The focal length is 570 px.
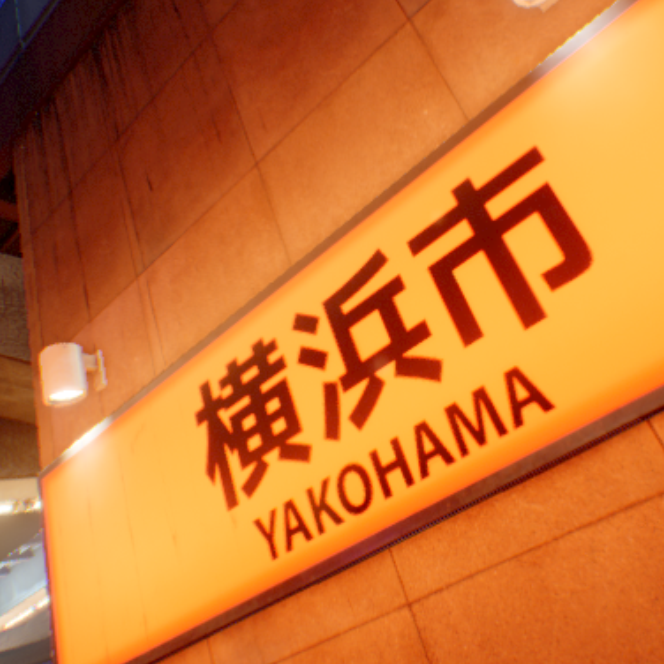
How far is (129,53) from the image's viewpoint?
223 inches

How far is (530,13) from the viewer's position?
9.27ft

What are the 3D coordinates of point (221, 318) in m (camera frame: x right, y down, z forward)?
(-0.75, -0.12, 4.19)

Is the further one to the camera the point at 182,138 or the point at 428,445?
the point at 182,138

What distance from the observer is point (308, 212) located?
12.3ft

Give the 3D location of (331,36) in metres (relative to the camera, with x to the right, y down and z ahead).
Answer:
(0.01, -2.08, 3.83)

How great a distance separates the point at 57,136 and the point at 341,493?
536 centimetres

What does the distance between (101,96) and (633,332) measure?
18.6 ft

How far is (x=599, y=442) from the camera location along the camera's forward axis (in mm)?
2364

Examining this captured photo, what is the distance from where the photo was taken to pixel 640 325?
2.15 metres

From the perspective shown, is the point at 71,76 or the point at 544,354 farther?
the point at 71,76

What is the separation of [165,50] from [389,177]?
123 inches

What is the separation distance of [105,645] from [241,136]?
3631mm

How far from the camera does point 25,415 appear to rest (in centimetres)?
937

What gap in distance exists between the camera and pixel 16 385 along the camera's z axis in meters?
8.73

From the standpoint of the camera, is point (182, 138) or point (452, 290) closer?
point (452, 290)

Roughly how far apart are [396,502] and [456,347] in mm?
814

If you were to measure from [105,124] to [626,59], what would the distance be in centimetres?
500

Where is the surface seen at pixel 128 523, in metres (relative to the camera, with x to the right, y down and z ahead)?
(-1.34, 1.28, 4.24)

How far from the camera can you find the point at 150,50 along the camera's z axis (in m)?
5.40

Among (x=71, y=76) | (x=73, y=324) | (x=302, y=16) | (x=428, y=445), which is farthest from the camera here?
(x=71, y=76)

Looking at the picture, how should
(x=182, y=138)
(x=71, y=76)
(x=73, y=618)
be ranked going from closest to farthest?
(x=73, y=618) < (x=182, y=138) < (x=71, y=76)

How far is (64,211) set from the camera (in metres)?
6.02
